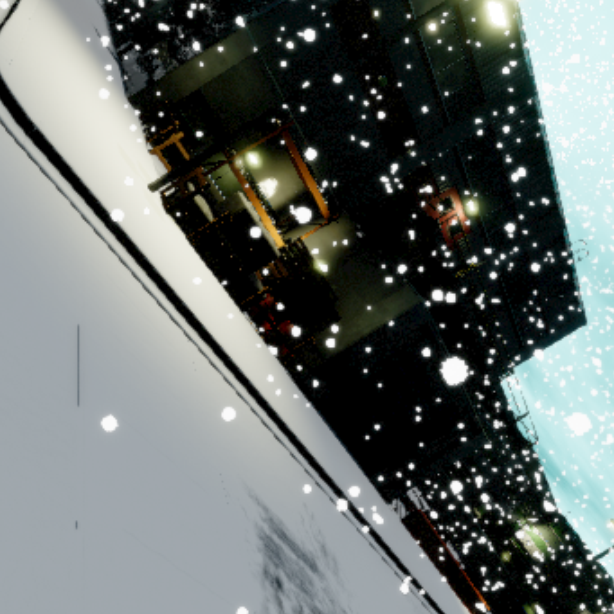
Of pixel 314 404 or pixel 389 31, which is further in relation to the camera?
pixel 389 31

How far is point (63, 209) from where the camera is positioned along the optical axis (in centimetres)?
800

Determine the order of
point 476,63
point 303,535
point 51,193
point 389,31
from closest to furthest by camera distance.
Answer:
point 51,193
point 303,535
point 389,31
point 476,63

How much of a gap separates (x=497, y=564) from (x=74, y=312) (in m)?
56.4

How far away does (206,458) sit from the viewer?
7.87 metres

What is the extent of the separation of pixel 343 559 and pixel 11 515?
9.66m

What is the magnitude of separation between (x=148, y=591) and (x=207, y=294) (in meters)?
8.83

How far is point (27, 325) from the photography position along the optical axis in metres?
5.31

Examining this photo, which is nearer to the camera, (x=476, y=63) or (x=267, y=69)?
(x=267, y=69)

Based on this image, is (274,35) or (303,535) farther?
(274,35)

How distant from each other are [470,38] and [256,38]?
8.96 meters

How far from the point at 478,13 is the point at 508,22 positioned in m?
9.58

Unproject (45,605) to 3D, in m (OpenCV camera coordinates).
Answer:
(-1.62, 1.83, 3.68)

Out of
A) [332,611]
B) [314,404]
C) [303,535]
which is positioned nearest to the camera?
[332,611]

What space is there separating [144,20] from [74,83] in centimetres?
2004

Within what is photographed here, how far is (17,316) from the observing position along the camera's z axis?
205 inches

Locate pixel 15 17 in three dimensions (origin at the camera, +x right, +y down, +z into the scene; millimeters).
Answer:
(-5536, -5526, 10466)

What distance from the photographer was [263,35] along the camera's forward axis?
19909mm

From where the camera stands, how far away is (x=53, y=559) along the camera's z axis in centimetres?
396

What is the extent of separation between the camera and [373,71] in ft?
72.7

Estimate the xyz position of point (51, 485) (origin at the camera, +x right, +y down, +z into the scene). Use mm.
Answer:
(-1910, 1310, 4368)

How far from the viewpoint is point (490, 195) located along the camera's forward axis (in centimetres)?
2773

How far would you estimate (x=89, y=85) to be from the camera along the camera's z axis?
1406 centimetres
